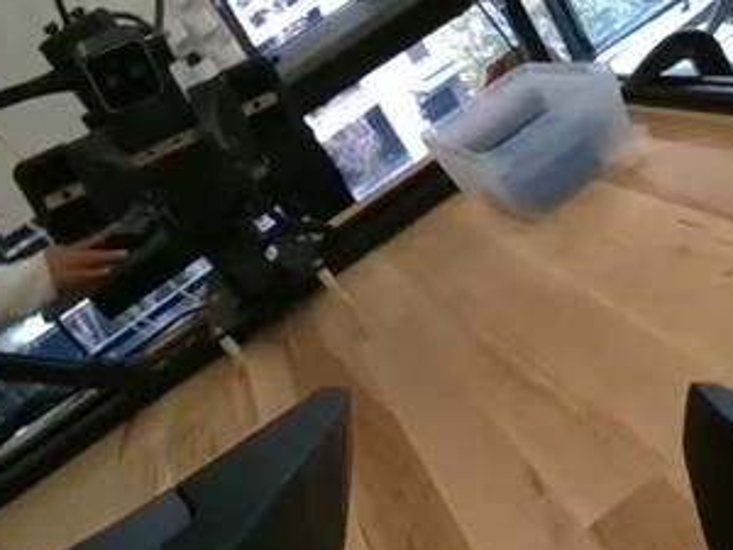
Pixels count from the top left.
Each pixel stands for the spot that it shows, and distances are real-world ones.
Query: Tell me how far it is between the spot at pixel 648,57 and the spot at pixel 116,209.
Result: 44.5 cm
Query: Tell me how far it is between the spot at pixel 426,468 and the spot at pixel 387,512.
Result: 3.1 cm
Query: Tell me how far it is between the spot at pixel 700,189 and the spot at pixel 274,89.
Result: 30.4 cm
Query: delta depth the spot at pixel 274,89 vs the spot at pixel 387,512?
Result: 17.5 cm
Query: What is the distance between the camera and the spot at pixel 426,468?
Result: 41.8 cm
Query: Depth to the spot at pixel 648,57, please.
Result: 65.7 cm
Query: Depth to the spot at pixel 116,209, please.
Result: 56.2 cm
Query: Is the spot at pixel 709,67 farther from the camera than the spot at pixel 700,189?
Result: yes
